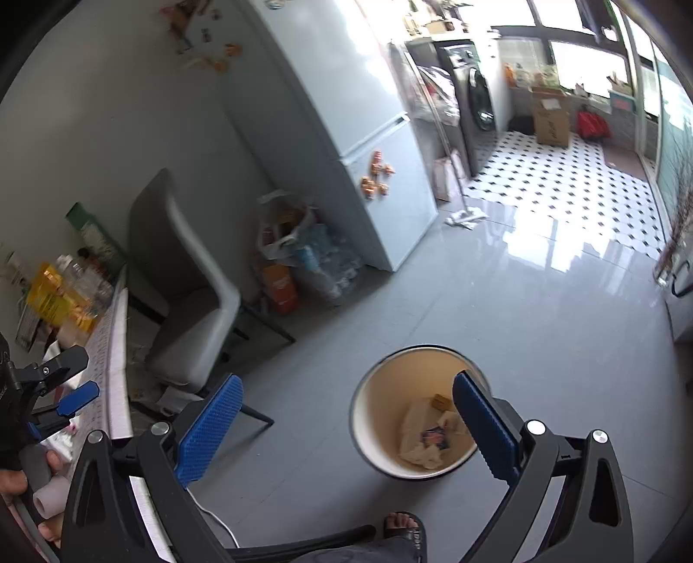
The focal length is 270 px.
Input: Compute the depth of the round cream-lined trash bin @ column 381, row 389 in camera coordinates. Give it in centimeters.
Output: 50.1 cm, roughly.
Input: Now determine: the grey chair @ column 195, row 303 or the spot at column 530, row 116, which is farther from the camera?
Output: The spot at column 530, row 116, by depth.
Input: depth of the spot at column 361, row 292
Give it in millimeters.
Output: Maybe 1191 mm.
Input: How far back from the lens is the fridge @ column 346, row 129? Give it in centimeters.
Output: That's 74.8 cm.
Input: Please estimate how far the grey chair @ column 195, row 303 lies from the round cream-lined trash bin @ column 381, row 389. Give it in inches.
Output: About 30.2 in.
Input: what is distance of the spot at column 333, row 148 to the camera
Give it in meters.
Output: Estimated at 0.754 m.
